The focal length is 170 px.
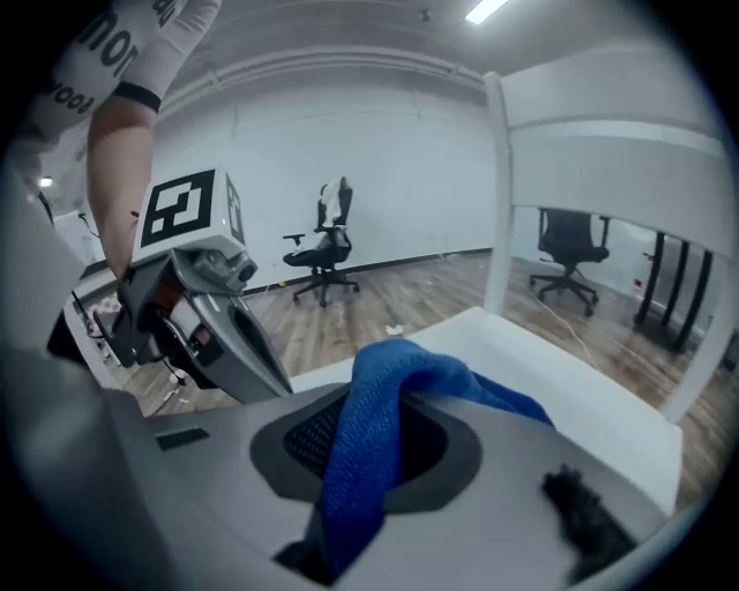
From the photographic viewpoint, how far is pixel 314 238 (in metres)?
1.40

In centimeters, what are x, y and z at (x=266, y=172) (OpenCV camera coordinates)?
(-131.0, -151.2, 167.1)

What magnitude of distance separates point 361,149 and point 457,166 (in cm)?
142.1

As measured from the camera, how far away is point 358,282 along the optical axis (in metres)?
1.97

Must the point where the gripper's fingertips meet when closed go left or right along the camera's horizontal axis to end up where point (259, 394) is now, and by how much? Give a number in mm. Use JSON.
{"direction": "left", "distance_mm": 74}

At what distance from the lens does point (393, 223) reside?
2.26 meters

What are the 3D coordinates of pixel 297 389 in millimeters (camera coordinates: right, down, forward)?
(-95, 119, 194)

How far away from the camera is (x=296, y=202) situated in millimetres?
1900

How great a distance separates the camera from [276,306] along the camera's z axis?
1.62 m

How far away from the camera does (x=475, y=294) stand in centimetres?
131.4

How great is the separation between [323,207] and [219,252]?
185.5cm

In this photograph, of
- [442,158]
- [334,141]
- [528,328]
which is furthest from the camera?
[442,158]

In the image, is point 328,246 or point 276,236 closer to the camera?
point 328,246

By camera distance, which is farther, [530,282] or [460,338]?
[530,282]

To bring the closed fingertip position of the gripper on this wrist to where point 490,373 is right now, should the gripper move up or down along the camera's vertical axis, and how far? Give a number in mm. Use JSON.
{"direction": "down", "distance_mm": 41}

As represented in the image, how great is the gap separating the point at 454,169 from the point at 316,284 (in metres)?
2.52

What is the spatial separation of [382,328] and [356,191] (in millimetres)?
1820

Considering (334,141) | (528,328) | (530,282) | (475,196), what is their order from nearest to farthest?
1. (528,328)
2. (530,282)
3. (334,141)
4. (475,196)

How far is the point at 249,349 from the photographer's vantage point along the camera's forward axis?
10.5 centimetres

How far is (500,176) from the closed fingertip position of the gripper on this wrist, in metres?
0.33

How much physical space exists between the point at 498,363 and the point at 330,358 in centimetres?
81.9

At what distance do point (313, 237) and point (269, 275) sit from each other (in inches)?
45.65

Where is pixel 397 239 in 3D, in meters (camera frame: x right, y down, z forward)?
(0.346, -0.786, 2.351)

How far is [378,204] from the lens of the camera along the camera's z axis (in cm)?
212.7

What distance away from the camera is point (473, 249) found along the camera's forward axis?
2632 millimetres

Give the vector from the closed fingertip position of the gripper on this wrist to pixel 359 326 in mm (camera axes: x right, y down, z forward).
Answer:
(-81, 147, 1022)

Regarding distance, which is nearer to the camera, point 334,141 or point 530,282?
point 530,282
